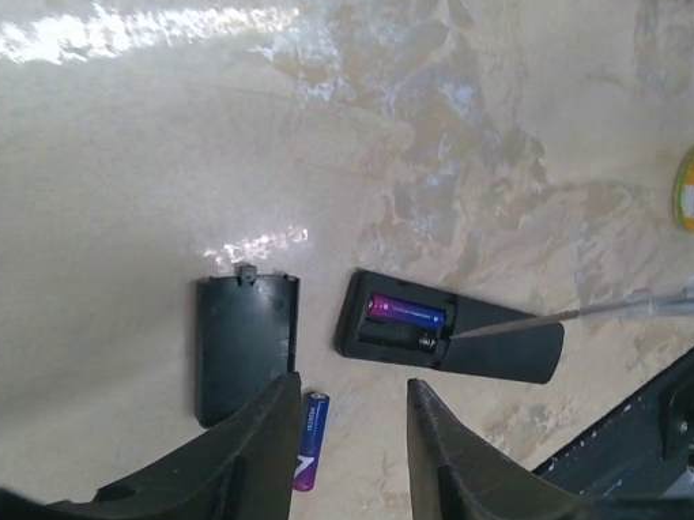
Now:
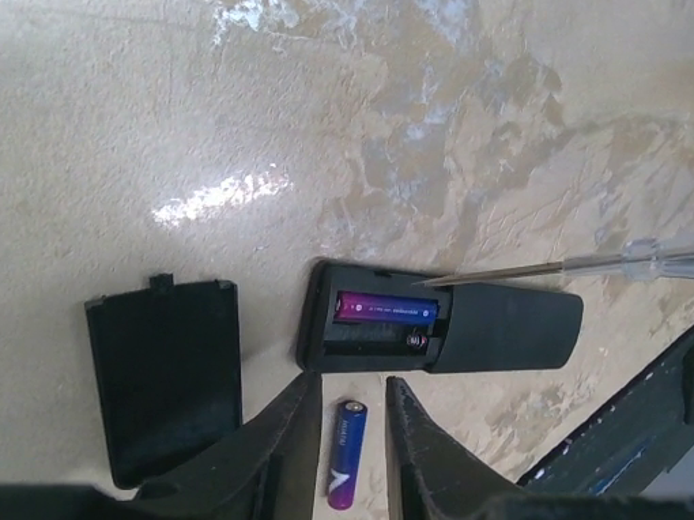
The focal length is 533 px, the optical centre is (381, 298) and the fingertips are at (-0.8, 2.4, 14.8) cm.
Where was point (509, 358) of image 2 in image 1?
[502, 369]
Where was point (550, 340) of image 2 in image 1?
[536, 358]
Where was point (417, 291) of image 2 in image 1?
[429, 301]
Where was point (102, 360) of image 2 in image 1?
[204, 323]
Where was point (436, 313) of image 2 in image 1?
[443, 320]
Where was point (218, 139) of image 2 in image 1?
[295, 174]
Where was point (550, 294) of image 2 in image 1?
[536, 318]
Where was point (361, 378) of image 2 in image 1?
[381, 367]
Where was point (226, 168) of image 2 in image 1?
[299, 194]
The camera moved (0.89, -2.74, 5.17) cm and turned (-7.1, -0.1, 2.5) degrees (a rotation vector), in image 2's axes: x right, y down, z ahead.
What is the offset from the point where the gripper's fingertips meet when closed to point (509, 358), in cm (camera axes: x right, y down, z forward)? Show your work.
Match in image 1: (502, 369)
Lens distortion: small
With the camera's turn undone = (502, 369) rotated by (7.1, 0.1, -2.5) degrees = (504, 297)
Shift in y = 297 − 358 = -61 px
Pixels from centre = 297 − 298 = -1 px
Depth = (focal length × move down − pixels from centre × move ahead) / shift = (533 × (-2.74) − (-1) × 5.17) / (-61) = (-1460.42 − (-5.17)) / (-61) = -1455.25 / (-61) = 23.9 cm
Right of the camera = (x − centre x) × depth / focal length = (509 − 381) × 23.9 / 533 = 5.7 cm
Down from the camera = (y − centre y) × depth / focal length = (358 − 298) × 23.9 / 533 = 2.7 cm
From the fingertips = (right, down, depth) − fingertips = (5.7, 2.7, 23.9) − (-0.8, 2.4, 14.8) = (6.5, 0.3, 9.1) cm
Between the fingers? no
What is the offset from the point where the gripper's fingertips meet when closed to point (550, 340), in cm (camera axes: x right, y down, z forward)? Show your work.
Match in image 1: (536, 358)
Lens distortion: small
With the camera's turn undone = (536, 358) rotated by (7.1, 0.1, -2.5) degrees = (537, 285)
Shift in y = 285 − 340 = -55 px
Pixels from centre = 285 − 298 = -13 px
Depth = (focal length × move down − pixels from centre × move ahead) / shift = (533 × (-2.74) − (-13) × 5.17) / (-55) = (-1460.42 − (-67.21)) / (-55) = -1393.21 / (-55) = 25.3 cm
Right of the camera = (x − centre x) × depth / focal length = (550 − 381) × 25.3 / 533 = 8.0 cm
Down from the camera = (y − centre y) × depth / focal length = (340 − 298) × 25.3 / 533 = 2.0 cm
From the fingertips = (right, down, depth) − fingertips = (8.0, 2.0, 25.3) − (-0.8, 2.4, 14.8) = (8.8, -0.4, 10.5) cm
Between the fingers? no
